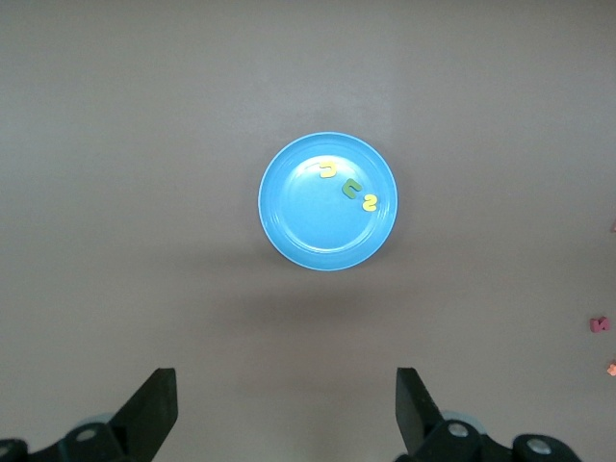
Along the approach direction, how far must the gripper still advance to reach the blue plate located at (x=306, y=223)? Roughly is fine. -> 0.39 meters
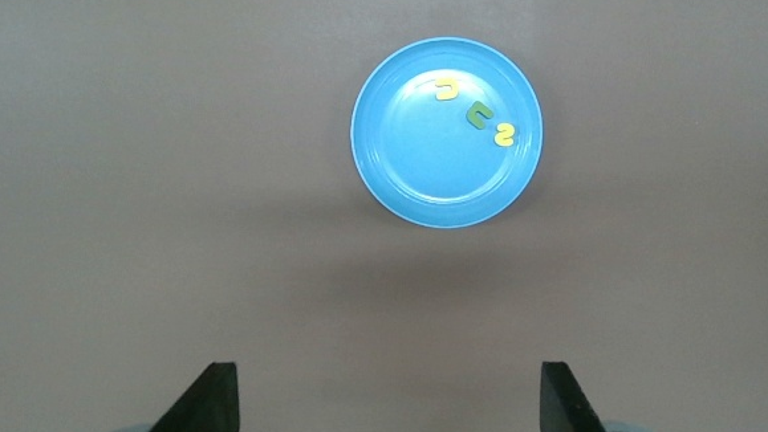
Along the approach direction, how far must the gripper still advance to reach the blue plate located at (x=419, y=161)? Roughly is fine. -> 0.39 meters
